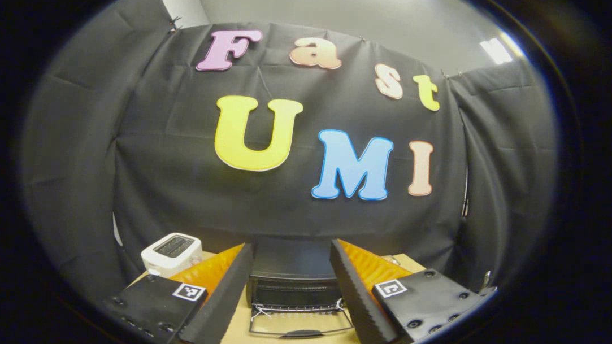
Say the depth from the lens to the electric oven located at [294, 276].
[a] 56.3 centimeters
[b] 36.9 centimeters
[b]
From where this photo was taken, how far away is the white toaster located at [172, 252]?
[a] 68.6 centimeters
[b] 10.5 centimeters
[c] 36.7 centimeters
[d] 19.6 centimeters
[c]
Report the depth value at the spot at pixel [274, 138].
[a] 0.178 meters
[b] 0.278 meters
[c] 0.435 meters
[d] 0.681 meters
[d]
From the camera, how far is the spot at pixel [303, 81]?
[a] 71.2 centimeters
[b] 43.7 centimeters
[a]
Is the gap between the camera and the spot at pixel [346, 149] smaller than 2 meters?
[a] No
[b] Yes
[b]
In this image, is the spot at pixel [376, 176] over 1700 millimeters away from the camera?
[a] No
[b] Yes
[a]
